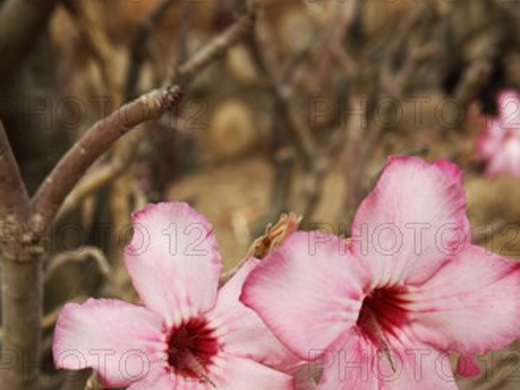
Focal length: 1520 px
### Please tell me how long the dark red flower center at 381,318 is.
approximately 1.6 cm

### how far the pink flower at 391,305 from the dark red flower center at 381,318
approximately 0.3 cm

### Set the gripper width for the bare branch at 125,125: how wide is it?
approximately 0.9 cm

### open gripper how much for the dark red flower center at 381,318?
approximately 1.0 cm

